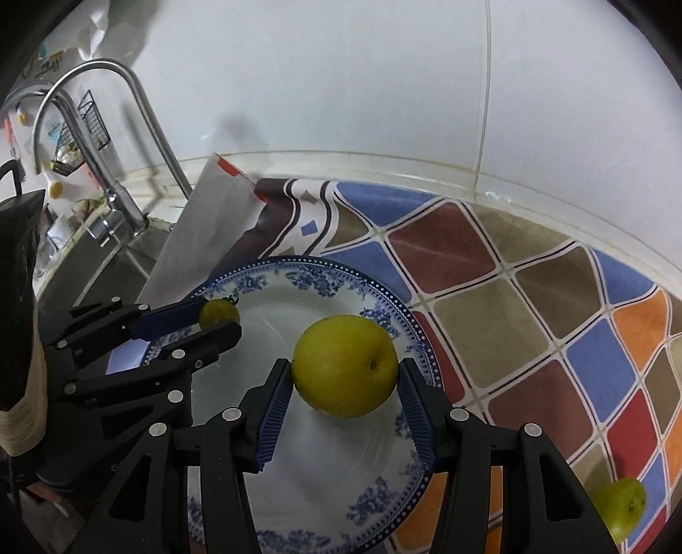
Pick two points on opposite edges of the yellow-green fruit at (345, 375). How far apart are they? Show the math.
Actual span ≈ 4.7 cm
Opposite edges: (345, 314), (345, 418)
Span in the image = 418 − 314 = 104 px
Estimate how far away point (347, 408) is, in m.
0.105
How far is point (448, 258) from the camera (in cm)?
19.2
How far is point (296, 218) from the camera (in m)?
0.247
